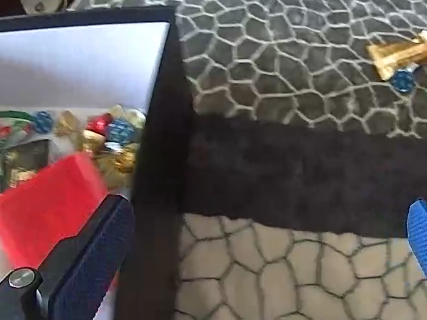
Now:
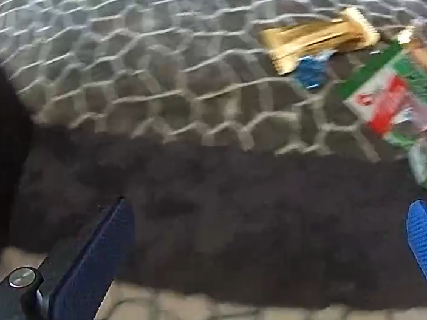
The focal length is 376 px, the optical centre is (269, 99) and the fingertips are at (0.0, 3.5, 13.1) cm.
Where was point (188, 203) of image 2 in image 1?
[333, 171]
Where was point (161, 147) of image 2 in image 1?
[307, 131]
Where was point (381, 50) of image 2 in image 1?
out of view
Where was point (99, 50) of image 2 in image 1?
[233, 53]
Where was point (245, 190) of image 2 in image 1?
[371, 161]
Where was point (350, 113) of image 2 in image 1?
out of view
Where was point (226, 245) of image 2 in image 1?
[365, 199]
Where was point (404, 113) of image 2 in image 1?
out of view
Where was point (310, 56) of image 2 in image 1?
[402, 69]
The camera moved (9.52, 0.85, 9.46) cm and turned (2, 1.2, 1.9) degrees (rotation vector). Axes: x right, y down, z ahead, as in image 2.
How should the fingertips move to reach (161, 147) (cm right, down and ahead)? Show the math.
Same point in image 1: (307, 131)
Lens distortion: small
Corrected for the turn = (307, 131) rotated by (-2, -1.2, -1.9) degrees = (300, 143)
Disparity in x = 300 - 161 = 139 px
Pixels from centre = 300 - 269 = 31 px
Depth = (focal length * move right - pixels from centre * move ahead) / disparity = (376 * 9.52 - 31 * 9.46) / 139 = (3579.52 - 293.26) / 139 = 3286.26 / 139 = 23.6 cm
Right of the camera ≈ -7.0 cm
Down from the camera ≈ 3.2 cm
From the fingertips = (right, down, depth) - fingertips = (-7.0, 3.2, 23.6) - (0.0, 3.5, 13.1) = (-7.0, -0.3, 10.5) cm
Between the fingers? no
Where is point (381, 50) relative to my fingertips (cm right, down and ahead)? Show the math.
Same point in image 1: out of view, so can't triangulate
Estimated depth ≈ 28.1 cm
Right of the camera ≈ 8.7 cm
Down from the camera ≈ -3.8 cm
From the fingertips = (right, down, depth) - fingertips = (8.7, -3.8, 28.1) - (0.0, 3.5, 13.1) = (8.7, -7.3, 15.0) cm
Between the fingers? no
